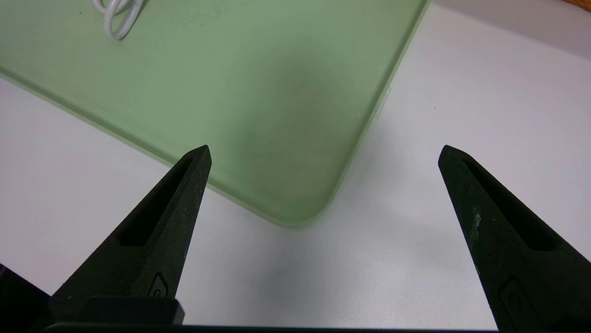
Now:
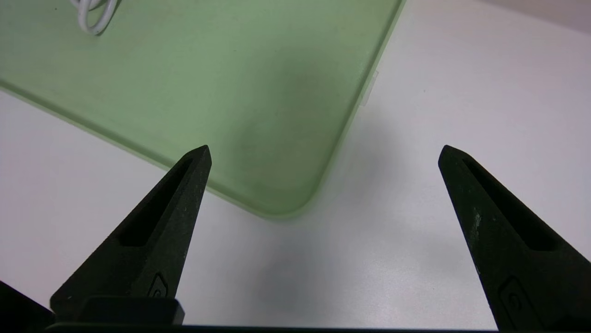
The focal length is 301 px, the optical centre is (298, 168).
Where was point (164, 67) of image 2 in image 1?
[184, 72]
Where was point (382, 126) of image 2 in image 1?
[393, 140]
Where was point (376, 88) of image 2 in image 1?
[389, 103]
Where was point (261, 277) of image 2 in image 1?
[269, 281]
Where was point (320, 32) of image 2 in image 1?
[337, 46]
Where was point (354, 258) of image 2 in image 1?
[360, 267]
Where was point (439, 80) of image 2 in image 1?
[450, 98]
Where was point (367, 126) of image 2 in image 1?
[378, 139]
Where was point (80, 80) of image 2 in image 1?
[101, 80]
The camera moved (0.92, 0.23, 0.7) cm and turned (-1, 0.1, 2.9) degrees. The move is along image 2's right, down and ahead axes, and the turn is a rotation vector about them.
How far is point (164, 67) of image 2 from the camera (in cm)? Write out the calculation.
In image 1: (184, 72)
Lens distortion: small
Without the rotation = (184, 72) rotated by (1, -0.1, -2.9) degrees = (178, 72)
Shift in x = 178 − 164 = 14 px
Pixels from centre = 178 − 298 = -120 px
Depth = (focal length × move right − pixels from centre × move ahead) / shift = (301 × 0.92 − (-120) × 0.7) / 14 = (276.92 − (-84)) / 14 = 360.92 / 14 = 25.8 cm
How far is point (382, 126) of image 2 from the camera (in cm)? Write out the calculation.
In image 1: (393, 140)
Lens distortion: small
Without the rotation = (393, 140) rotated by (1, -0.1, -2.9) degrees = (391, 130)
Shift in x = 391 − 382 = 9 px, too small to triangulate
Depth ≈ 23.2 cm
